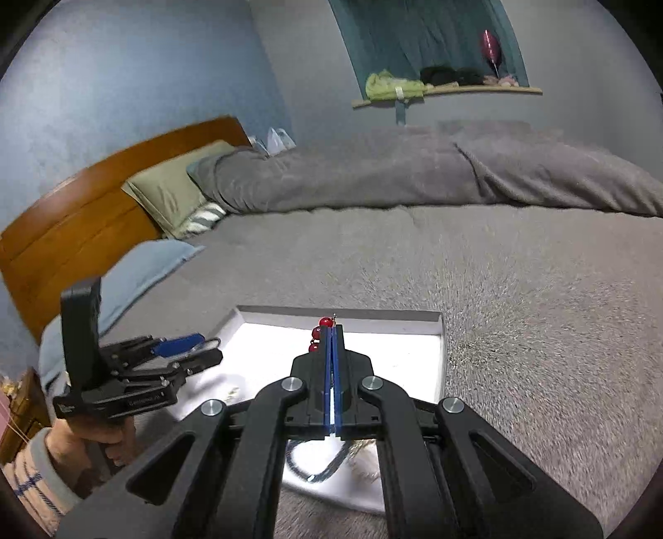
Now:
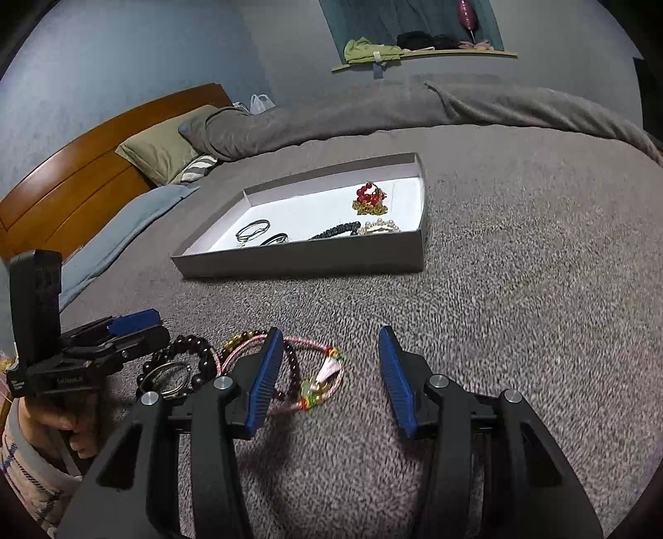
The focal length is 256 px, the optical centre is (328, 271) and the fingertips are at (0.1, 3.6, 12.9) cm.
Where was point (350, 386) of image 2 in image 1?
out of view
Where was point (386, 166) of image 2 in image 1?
[405, 320]
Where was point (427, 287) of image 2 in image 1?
out of view
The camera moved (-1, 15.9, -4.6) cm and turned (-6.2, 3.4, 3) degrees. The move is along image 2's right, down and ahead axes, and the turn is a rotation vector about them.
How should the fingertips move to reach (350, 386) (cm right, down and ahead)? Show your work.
Same point in image 1: out of view, so can't triangulate
Depth by eye ≈ 12.6 cm
Right of the camera ≈ 1.2 cm
Down from the camera ≈ 6.1 cm
From the fingertips = (right, down, depth) - fingertips = (1.2, 6.1, 12.6) - (0.1, 3.6, 12.9) = (1.1, 2.5, -0.3) cm
Between the fingers? no
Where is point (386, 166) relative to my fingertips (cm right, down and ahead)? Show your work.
Same point in image 1: (405, 320)
Lens distortion: too large to triangulate
Depth by eye ≈ 31.5 cm
Right of the camera ≈ 7.8 cm
Down from the camera ≈ -14.1 cm
From the fingertips = (right, down, depth) - fingertips = (7.8, -14.1, 31.5) - (0.1, 3.6, 12.9) = (7.7, -17.7, 18.6) cm
Between the fingers? no
